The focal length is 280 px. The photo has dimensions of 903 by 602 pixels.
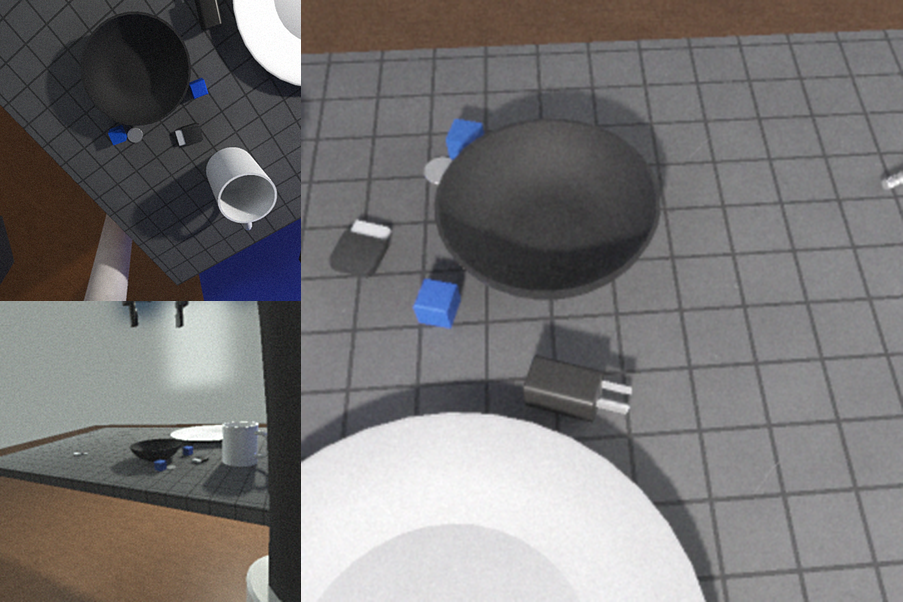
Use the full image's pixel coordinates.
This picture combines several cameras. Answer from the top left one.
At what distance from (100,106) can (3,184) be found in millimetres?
1031

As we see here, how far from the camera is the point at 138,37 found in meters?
0.38

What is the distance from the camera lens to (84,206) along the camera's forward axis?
1.25 metres

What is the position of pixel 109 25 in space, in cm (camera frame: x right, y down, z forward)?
(-5.2, -15.8, 35.0)

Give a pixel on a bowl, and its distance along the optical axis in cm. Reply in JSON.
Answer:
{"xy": [135, 68], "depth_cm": 39.6}

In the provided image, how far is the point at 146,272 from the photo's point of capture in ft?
4.59

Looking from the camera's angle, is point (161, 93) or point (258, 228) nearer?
point (161, 93)

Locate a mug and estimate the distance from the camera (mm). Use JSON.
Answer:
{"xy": [242, 191], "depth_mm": 454}

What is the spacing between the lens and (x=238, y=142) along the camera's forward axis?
0.44 m

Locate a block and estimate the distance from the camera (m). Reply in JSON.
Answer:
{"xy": [198, 88], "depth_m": 0.389}

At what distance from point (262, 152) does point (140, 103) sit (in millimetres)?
213

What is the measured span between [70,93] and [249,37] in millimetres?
263

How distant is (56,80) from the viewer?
40.7 centimetres

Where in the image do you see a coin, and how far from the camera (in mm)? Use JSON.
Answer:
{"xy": [135, 135], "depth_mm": 436}

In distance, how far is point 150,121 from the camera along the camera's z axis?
38.7cm

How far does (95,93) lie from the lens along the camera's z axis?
1.265ft

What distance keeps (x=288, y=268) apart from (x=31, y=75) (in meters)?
0.61

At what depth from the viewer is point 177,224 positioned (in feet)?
1.65

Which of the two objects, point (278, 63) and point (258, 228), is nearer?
point (278, 63)

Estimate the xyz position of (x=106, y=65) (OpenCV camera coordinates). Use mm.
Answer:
(-63, -120, 392)

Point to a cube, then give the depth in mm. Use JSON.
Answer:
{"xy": [117, 135], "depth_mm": 416}

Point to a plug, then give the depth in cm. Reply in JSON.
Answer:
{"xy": [189, 134], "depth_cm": 42.7}
